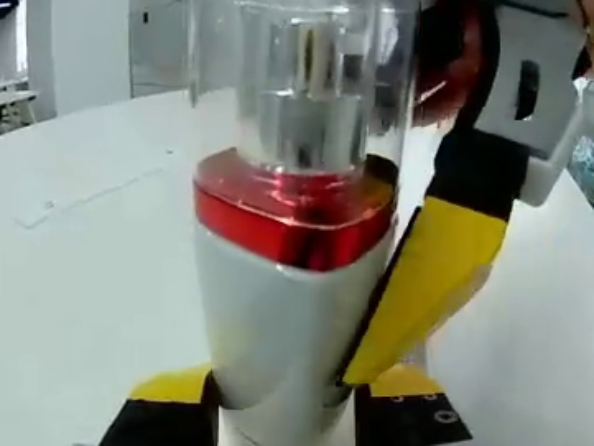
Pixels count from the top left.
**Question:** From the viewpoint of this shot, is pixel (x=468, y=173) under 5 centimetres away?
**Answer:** no

